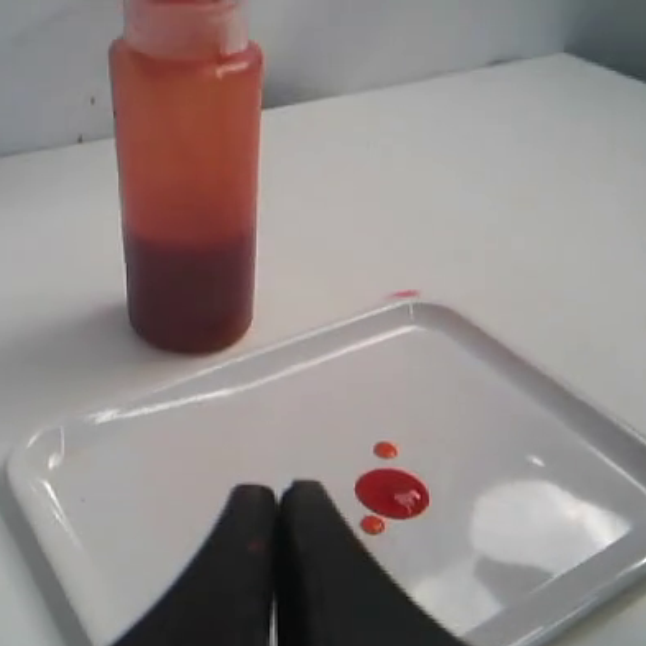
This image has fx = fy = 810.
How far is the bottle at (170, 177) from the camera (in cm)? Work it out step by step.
Physical size: about 6.5 cm
Edges: (119, 177), (257, 177)
Apparent size = 257 - 119 = 138 px
Distance = focal length * physical size / apparent size = 810 * 6.5 / 138 = 38.2 cm
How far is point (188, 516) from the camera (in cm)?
33.9
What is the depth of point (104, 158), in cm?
60.7
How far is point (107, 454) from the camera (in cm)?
36.4
